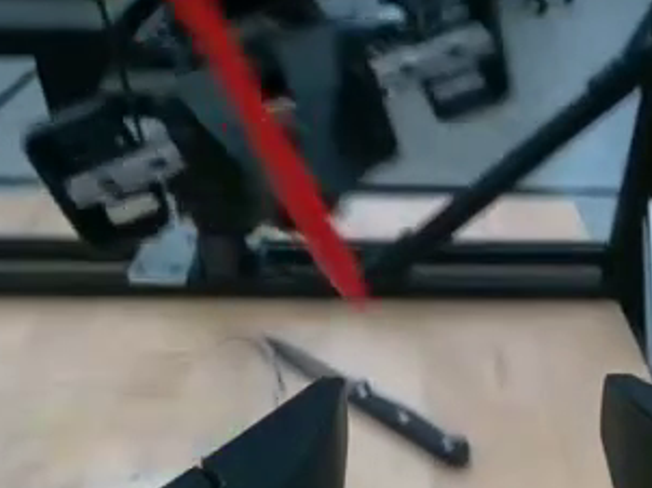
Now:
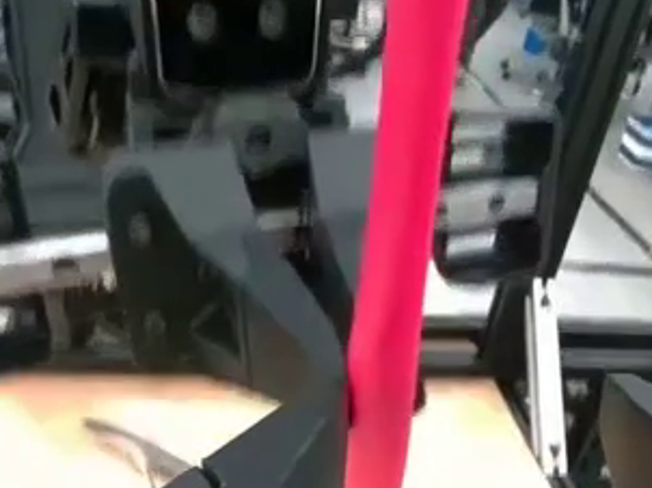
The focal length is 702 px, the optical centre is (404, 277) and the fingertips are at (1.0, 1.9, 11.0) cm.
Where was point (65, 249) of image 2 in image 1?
[157, 153]
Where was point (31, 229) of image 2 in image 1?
[138, 146]
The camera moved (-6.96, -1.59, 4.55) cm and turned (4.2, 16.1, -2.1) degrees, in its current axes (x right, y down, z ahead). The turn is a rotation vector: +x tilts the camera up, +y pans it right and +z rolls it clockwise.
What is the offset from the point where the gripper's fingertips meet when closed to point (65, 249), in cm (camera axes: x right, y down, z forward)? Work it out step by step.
In image 1: (157, 153)
Lens distortion: small
Without the rotation = (157, 153) rotated by (-4.2, -16.1, 2.1) degrees = (-87, 177)
Parallax in x = -87 − 65 = -152 px
Pixels from centre = -87 − 404 = -491 px
Depth = (focal length × move right − pixels from centre × move ahead) ÷ parallax = (702 × (-6.96) − (-491) × 4.55) ÷ (-152) = (-4885.92 − (-2234.05)) ÷ (-152) = -2651.87 ÷ (-152) = 17.4 cm
Right of the camera = (x − centre x) × depth ÷ focal length = (65 − 404) × 17.4 ÷ 702 = -8.4 cm
Down from the camera = (y − centre y) × depth ÷ focal length = (249 − 277) × 17.4 ÷ 702 = -0.7 cm
Offset = (right, down, depth) − fingertips = (-8.4, -0.7, 17.4) − (1.0, 1.9, 11.0) = (-9.4, -2.6, 6.4) cm
Between the fingers? no
